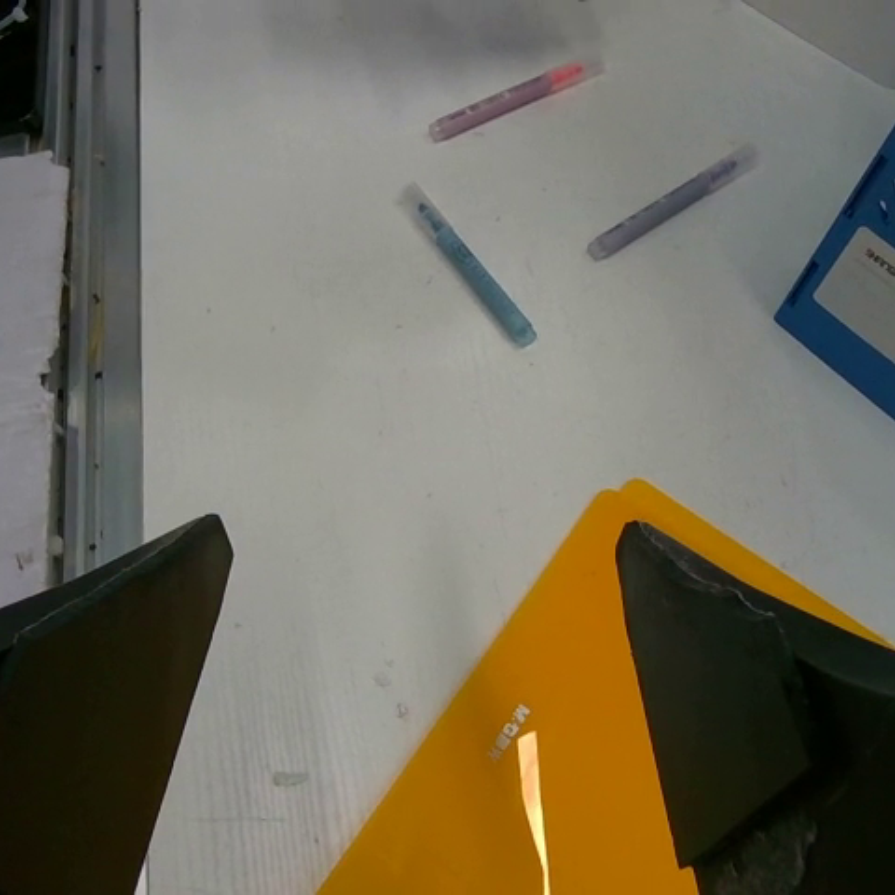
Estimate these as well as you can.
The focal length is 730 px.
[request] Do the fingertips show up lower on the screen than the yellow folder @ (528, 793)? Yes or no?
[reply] No.
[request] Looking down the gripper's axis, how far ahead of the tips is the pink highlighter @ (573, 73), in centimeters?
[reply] Roughly 39.1 centimeters.
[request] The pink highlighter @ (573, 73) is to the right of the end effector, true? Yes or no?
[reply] Yes
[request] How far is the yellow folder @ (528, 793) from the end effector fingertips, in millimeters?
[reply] I estimate 181 millimeters.
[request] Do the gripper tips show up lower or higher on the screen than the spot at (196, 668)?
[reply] In the photo, the gripper tips appear higher than the spot at (196, 668).
